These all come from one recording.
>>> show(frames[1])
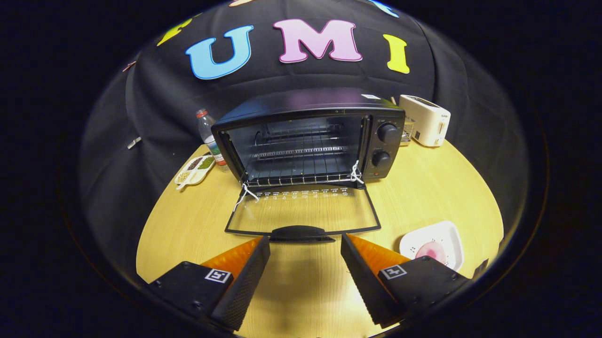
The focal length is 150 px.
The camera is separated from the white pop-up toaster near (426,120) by 36.7 centimeters.
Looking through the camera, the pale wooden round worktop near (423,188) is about 29.6 centimeters away.
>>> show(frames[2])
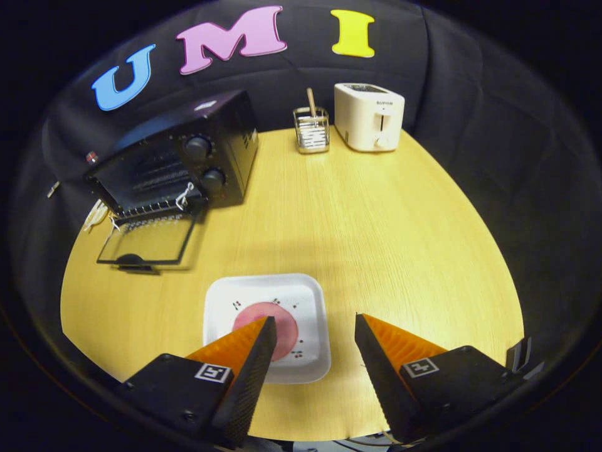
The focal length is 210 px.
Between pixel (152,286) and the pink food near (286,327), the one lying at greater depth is pixel (152,286).
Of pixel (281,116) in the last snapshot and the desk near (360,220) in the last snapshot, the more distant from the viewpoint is pixel (281,116) in the last snapshot.
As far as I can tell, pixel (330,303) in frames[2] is 23.3 centimeters from the camera.
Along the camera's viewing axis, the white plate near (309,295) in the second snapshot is 24.1 centimeters out.
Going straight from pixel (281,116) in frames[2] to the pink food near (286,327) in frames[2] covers 71.6 centimeters.
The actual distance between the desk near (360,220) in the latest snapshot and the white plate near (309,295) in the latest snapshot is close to 15.0 centimeters.
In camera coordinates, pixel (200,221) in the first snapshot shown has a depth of 29.9 centimeters.
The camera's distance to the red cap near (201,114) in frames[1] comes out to 28.9 centimeters.
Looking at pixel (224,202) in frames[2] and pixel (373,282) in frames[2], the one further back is pixel (224,202) in frames[2].
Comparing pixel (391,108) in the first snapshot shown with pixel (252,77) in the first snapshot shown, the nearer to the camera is pixel (391,108) in the first snapshot shown.
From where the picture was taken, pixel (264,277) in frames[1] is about 20.2 centimeters away.
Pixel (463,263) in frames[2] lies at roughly 23.3 centimeters from the camera.
